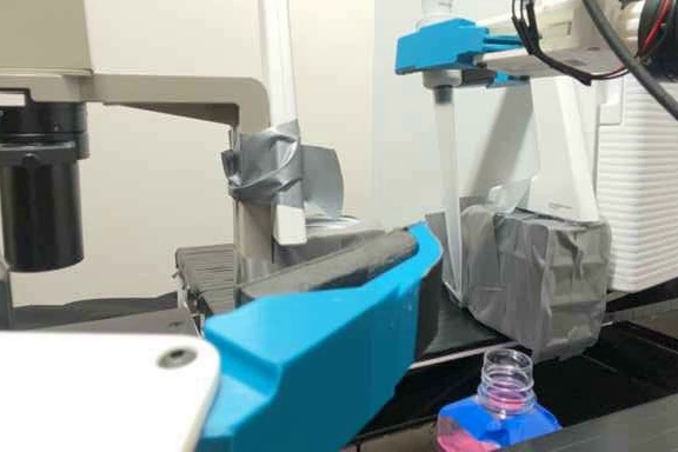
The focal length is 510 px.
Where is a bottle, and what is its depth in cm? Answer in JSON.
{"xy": [504, 416], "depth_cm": 35.4}
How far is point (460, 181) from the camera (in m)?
0.642
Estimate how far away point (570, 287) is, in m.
0.474
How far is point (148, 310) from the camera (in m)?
1.033
